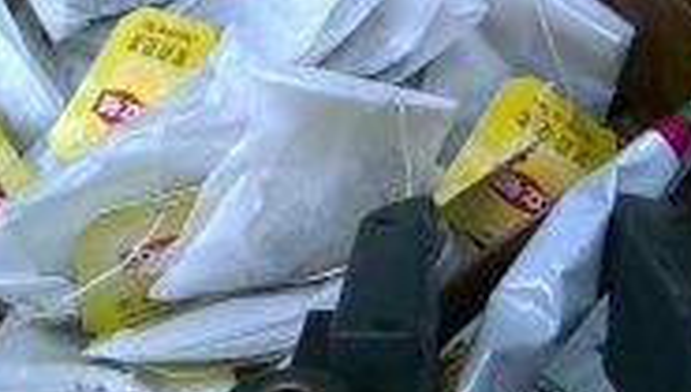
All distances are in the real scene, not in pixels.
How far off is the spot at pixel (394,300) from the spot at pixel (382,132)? 5.9 cm
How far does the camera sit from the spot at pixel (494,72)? 14.9 cm
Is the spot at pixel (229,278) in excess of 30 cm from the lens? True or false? False
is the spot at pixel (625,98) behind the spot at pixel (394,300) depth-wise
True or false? True
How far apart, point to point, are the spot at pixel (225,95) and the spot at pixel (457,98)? 4.2 cm
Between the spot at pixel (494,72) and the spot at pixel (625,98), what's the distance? 2.6 cm
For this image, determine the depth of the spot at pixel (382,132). 13.5 cm
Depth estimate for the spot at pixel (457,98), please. 14.6 cm
